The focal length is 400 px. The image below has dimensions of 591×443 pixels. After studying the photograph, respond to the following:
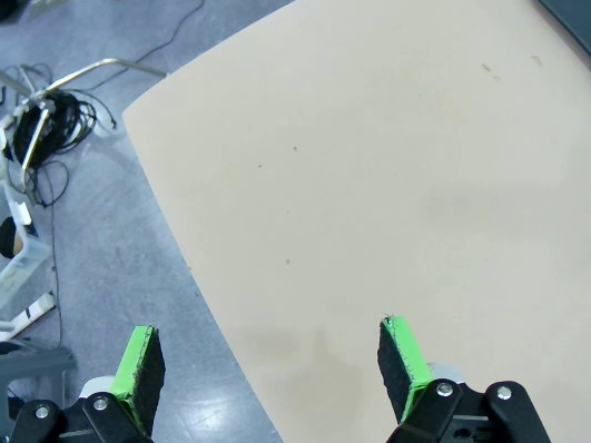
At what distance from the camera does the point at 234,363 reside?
4.053 feet

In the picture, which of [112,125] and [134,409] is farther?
[112,125]

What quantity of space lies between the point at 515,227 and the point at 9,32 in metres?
2.71

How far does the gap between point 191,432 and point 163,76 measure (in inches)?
52.23

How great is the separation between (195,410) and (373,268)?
3.798ft

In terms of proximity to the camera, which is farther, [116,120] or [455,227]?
[116,120]

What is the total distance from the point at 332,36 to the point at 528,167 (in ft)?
0.71

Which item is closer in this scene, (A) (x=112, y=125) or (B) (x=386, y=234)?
(B) (x=386, y=234)

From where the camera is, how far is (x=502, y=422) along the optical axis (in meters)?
0.08

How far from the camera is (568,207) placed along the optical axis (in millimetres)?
290

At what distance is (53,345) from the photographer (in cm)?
137.7

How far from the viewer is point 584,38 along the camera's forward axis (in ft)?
1.00

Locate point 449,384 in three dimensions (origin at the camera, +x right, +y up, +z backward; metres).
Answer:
(0.041, -0.043, -0.096)

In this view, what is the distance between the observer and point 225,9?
148.1 cm

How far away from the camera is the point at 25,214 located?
137.5cm

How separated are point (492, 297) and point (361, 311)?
10.7 cm

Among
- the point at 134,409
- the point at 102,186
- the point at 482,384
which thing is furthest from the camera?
the point at 102,186

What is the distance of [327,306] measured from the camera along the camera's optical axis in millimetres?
317

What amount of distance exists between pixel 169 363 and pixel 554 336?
49.21 inches

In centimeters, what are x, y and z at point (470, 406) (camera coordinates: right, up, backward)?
(4.7, -4.9, -9.3)

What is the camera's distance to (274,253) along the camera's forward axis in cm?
33.3

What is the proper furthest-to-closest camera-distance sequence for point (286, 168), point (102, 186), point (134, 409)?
point (102, 186) > point (286, 168) > point (134, 409)

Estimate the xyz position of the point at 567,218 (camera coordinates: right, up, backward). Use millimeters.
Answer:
(230, 3, -289)
